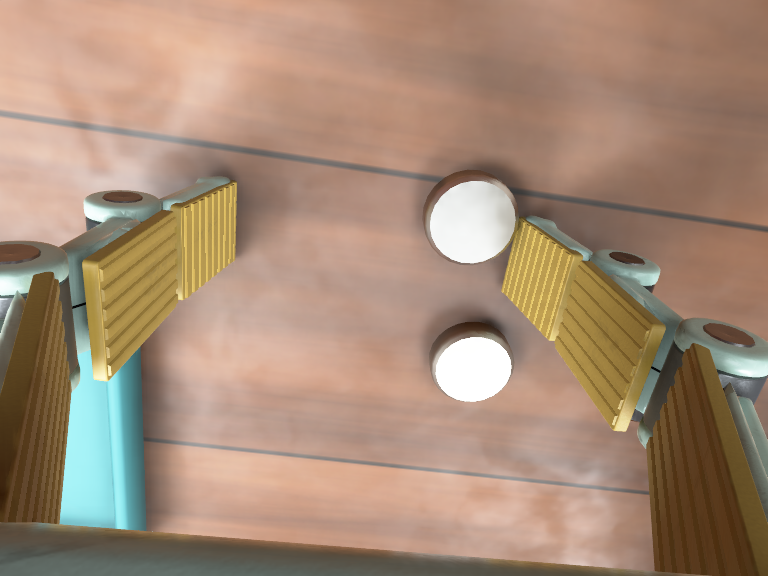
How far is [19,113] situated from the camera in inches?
7.53

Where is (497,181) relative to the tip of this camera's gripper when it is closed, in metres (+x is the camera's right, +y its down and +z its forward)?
(0.045, -0.024, -0.004)

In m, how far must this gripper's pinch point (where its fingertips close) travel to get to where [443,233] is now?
0.026

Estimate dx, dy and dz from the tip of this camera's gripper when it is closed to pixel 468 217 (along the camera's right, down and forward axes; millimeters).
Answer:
(35, -12, 0)

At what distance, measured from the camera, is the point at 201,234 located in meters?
0.179

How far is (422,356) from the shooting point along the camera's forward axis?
23.5cm

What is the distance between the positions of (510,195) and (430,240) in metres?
0.034

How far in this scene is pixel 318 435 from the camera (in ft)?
0.826

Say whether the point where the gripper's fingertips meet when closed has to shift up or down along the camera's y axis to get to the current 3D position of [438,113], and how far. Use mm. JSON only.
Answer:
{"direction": "up", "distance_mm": 49}

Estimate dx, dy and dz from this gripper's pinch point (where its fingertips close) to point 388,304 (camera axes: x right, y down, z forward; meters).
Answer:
(0.005, 0.021, 0.025)

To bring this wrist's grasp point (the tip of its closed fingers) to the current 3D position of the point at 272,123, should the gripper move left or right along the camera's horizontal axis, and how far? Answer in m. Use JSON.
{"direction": "left", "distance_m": 0.037}

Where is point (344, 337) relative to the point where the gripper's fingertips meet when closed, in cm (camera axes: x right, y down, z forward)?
(-1.4, 3.6, 3.1)

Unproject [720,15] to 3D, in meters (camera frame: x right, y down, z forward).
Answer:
(0.114, -0.093, 0.183)

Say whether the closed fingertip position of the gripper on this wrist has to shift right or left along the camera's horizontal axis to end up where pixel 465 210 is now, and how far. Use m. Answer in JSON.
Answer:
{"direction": "right", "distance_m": 0.033}

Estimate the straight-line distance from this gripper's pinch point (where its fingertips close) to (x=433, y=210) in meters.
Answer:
0.026

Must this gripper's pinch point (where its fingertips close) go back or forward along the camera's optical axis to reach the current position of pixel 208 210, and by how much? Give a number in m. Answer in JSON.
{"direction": "back", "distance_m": 0.019}

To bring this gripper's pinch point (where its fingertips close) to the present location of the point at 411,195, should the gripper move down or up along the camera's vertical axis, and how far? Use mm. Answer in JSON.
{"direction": "up", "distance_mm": 21}

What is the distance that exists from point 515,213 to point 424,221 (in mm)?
34

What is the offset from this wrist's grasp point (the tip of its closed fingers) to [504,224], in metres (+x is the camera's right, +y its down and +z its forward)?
(0.048, -0.009, 0.001)

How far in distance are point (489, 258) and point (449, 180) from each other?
3.4 cm
